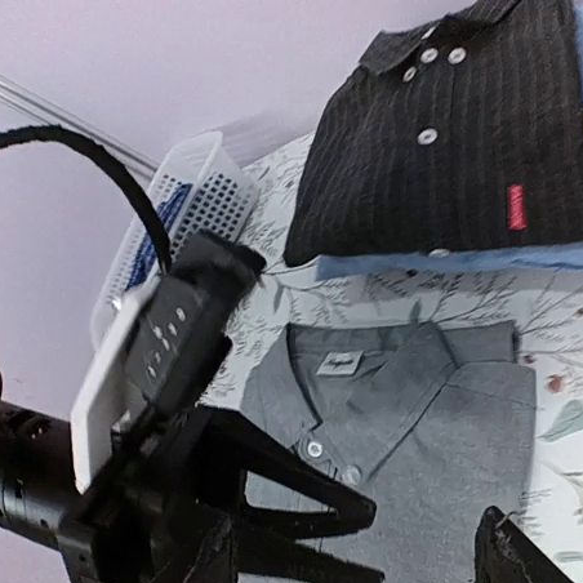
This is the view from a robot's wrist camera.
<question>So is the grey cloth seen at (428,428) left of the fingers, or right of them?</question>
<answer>right</answer>
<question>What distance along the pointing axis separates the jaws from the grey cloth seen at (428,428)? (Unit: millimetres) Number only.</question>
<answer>166</answer>
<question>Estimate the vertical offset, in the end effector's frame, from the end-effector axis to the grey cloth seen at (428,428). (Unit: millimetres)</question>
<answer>down 112</answer>
